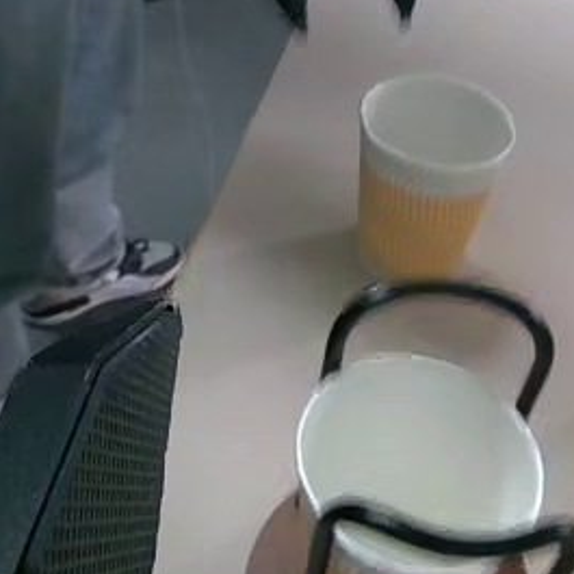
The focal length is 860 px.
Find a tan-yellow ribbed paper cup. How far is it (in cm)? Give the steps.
Pixel: (436, 133)
Edge pixels: (362, 176), (497, 176)
Size in the image = 497 - 362 = 135 px
Real size ≈ 6.0 cm
Distance from the camera = focal length × real size / size in the image = 860 × 6.0 / 135 = 38.2 cm
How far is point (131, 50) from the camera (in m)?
0.88
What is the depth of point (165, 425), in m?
0.10
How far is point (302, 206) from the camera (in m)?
0.46
